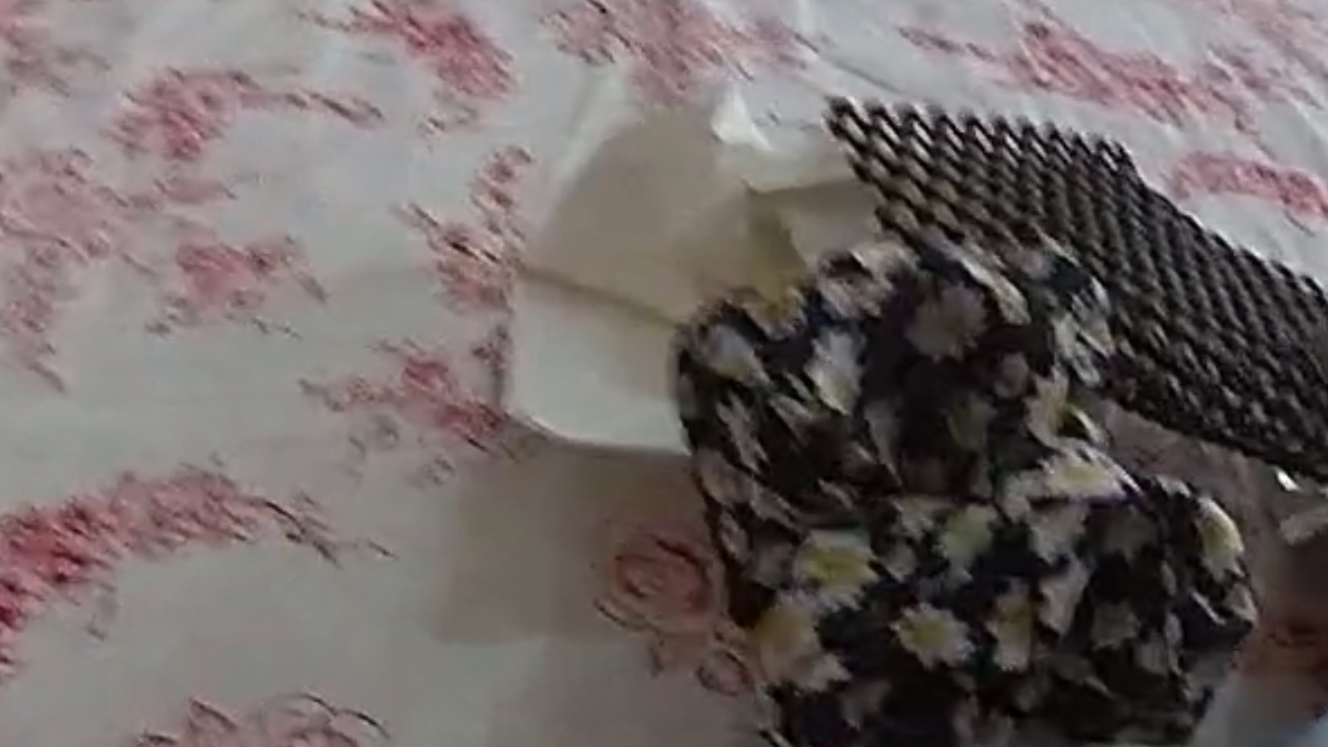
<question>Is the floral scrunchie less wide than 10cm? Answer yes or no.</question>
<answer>yes</answer>
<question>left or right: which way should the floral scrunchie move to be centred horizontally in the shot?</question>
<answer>left</answer>
